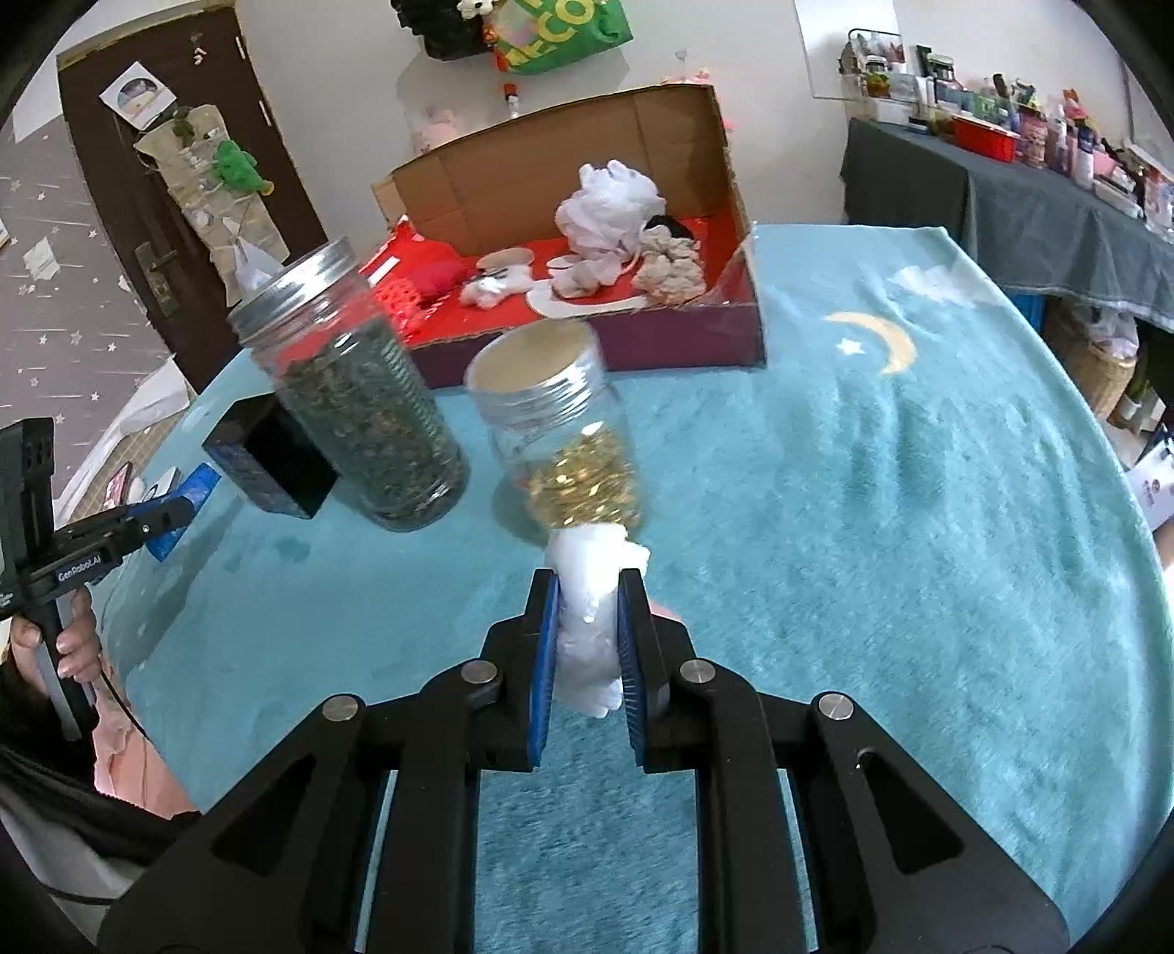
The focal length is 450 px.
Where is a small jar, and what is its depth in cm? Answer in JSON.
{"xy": [540, 389], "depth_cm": 11.8}
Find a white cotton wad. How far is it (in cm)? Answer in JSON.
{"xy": [588, 555], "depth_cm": 11.4}
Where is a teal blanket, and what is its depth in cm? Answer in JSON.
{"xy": [899, 514], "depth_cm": 13.9}
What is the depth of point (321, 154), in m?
1.16
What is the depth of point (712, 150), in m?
0.33
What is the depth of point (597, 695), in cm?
10.8
